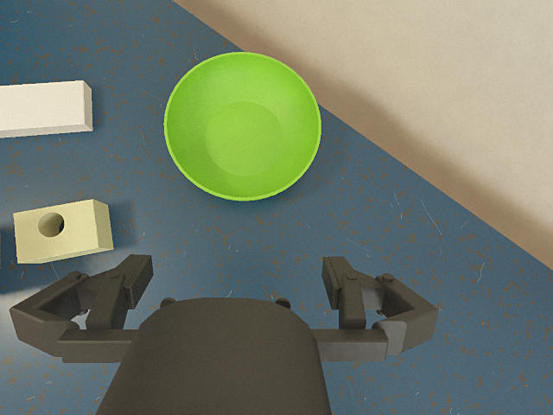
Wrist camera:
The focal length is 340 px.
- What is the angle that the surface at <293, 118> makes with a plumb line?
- about 53 degrees
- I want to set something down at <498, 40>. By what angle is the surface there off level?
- about 90 degrees
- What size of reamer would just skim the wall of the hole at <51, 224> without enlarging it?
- about 2.3 centimetres
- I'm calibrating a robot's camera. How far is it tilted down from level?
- about 80 degrees
